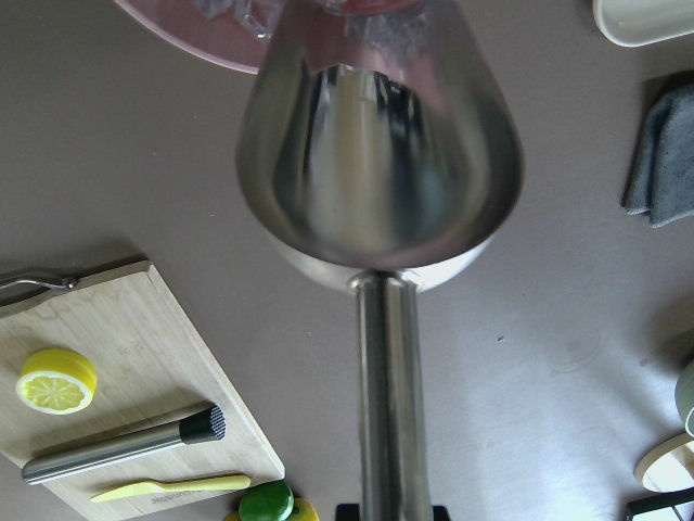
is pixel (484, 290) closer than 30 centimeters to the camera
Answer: no
